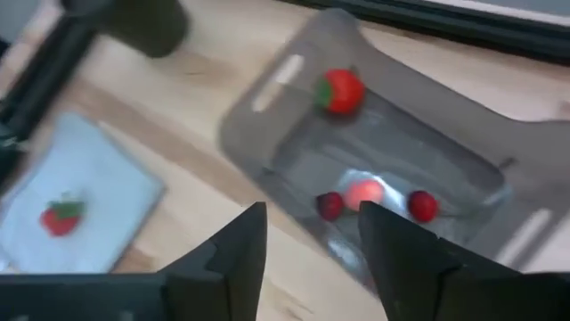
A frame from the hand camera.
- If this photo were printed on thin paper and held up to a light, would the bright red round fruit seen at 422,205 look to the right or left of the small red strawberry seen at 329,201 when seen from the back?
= left
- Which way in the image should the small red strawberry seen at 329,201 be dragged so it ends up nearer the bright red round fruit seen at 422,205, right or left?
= right
